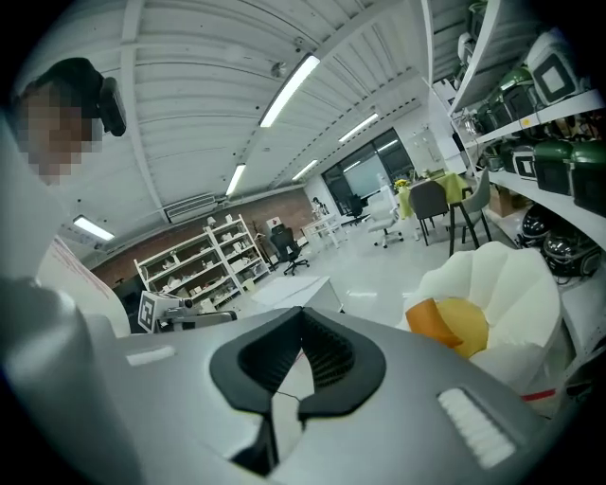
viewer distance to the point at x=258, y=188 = 482.6 centimeters
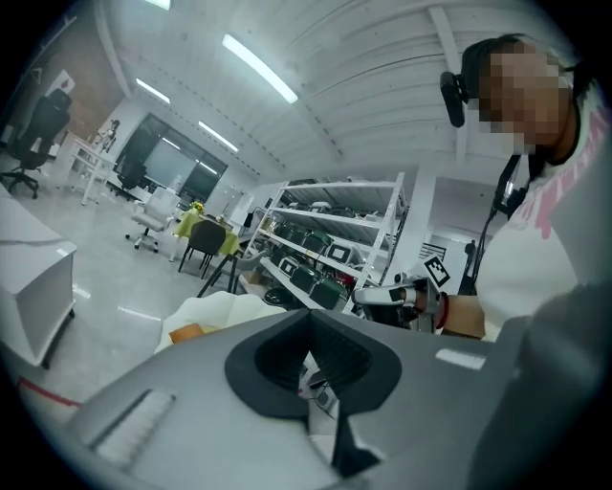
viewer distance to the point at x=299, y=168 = 352.9 centimeters
